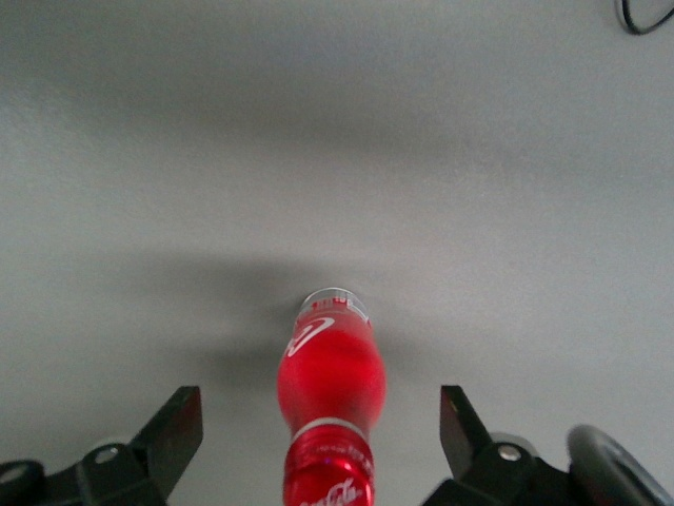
Estimate the distance from the camera to the bottle. Use inches. Leave out the unit. -> 5
Checking: how far is the spot at (585,260) from the spot at (480,487)? Use inches. Leave out the unit. -> 10
